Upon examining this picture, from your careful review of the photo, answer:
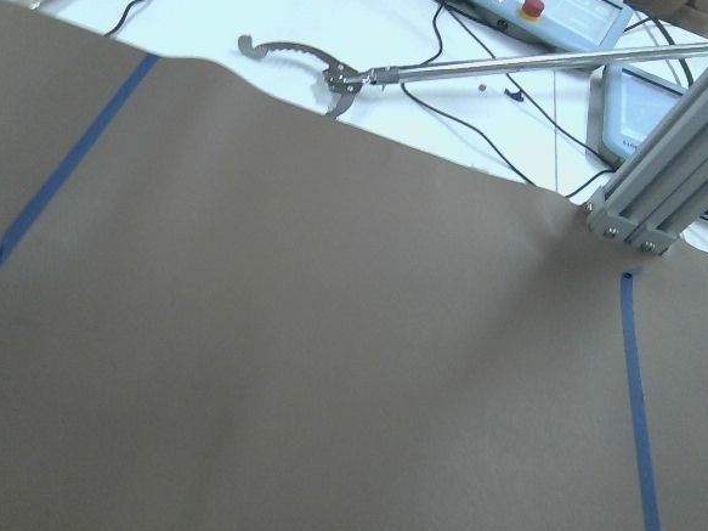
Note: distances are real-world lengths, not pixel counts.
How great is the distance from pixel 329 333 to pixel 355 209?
106 millimetres

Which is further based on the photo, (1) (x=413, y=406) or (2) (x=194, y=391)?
(1) (x=413, y=406)

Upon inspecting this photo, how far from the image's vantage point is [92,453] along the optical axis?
0.271m

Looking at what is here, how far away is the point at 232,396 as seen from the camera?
30.5cm

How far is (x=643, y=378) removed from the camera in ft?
1.267

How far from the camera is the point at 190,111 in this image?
16.66 inches

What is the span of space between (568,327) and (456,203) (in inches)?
4.88

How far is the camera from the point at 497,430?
0.333m

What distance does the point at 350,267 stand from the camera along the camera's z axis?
0.377 m

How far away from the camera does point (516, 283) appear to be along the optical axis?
40.7cm

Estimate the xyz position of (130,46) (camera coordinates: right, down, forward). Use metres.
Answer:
(-0.176, -0.172, 0.446)

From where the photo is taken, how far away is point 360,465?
0.300 meters

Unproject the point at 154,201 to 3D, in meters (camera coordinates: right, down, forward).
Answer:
(-0.129, -0.042, 0.367)

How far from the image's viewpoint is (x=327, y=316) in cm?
35.0

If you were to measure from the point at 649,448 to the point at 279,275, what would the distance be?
0.257 m

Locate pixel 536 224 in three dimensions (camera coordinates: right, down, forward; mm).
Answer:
(144, -33, 448)

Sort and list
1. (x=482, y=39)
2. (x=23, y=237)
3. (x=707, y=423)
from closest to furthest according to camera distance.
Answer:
1. (x=23, y=237)
2. (x=707, y=423)
3. (x=482, y=39)

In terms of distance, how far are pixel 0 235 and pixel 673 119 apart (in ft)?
1.420

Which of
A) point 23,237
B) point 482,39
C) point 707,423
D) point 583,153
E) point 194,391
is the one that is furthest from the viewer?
point 482,39

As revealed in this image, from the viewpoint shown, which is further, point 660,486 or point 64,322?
point 660,486

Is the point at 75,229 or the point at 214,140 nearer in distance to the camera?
the point at 75,229

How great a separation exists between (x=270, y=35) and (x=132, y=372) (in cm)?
50.9

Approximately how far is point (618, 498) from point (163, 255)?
1.006 feet
